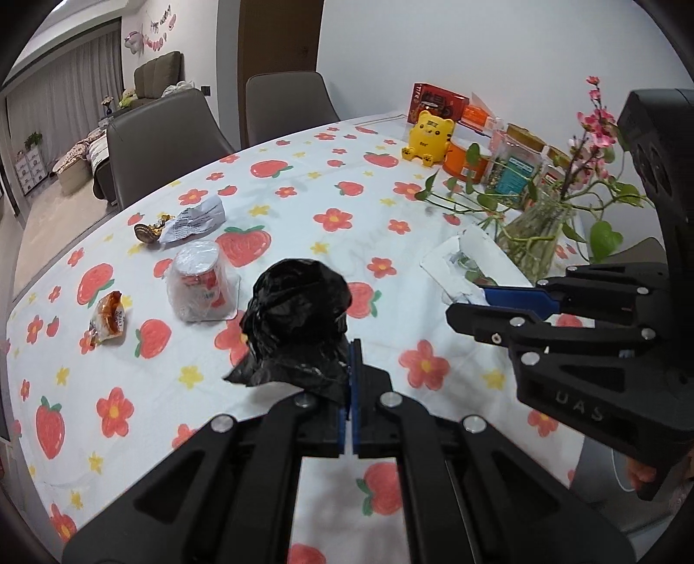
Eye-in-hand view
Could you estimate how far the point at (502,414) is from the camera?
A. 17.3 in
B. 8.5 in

B.

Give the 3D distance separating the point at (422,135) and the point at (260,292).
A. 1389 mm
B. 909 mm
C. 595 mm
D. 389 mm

C.

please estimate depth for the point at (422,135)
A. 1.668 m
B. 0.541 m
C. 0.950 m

B.

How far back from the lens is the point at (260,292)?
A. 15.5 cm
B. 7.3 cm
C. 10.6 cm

C.

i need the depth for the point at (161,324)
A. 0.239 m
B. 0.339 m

A.

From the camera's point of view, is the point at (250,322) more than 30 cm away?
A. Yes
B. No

B.

